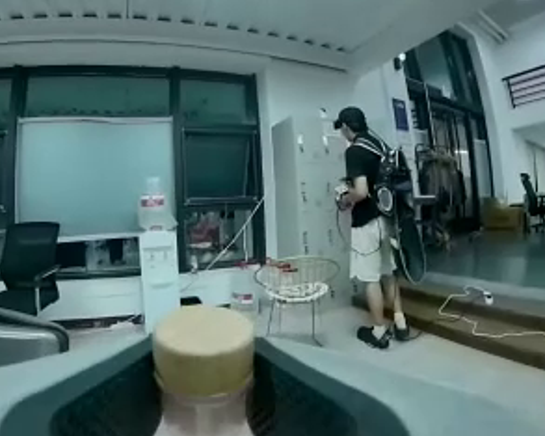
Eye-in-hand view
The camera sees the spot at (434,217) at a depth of 3.82 m.
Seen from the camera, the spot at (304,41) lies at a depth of 2.97 m.
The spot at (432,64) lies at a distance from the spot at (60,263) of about 6.72 m.
